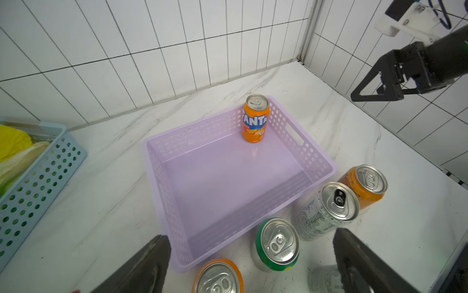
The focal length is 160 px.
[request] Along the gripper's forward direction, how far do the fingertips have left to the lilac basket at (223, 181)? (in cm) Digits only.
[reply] 25
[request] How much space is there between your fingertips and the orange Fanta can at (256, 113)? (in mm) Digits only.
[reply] 303
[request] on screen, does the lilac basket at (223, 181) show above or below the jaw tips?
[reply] above
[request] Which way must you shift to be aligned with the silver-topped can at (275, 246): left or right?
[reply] right
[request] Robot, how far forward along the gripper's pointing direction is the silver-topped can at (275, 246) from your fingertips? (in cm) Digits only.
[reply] 8
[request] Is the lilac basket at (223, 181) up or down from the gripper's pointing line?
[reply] down
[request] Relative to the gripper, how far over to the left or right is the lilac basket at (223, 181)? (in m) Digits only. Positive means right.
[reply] -0.04
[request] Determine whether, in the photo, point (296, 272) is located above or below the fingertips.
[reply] below
